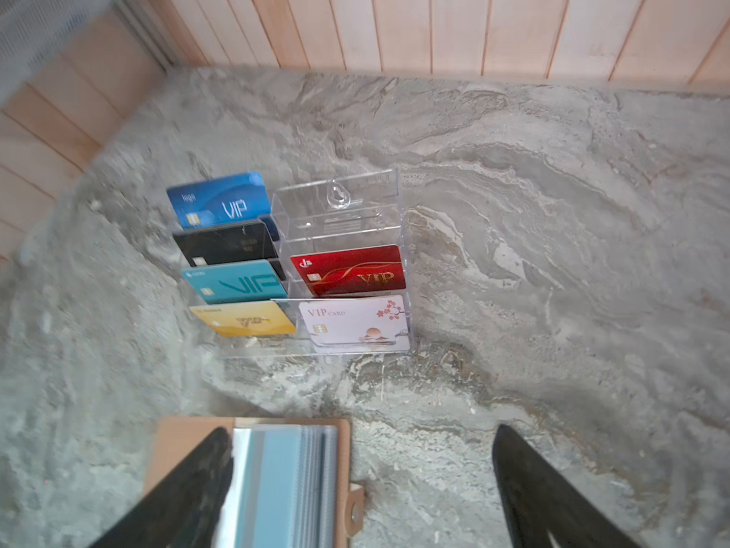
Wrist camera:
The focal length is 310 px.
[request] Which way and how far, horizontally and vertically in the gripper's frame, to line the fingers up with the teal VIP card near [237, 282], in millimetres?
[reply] Left: 104 millimetres / down: 43 millimetres
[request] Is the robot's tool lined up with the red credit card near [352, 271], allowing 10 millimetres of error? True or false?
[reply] False
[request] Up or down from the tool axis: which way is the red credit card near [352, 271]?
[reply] Down
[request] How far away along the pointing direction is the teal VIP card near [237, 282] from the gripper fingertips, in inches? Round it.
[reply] 7 inches
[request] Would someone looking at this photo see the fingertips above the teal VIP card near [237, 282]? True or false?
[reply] False
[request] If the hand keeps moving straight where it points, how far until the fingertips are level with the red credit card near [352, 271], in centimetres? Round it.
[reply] 15 centimetres
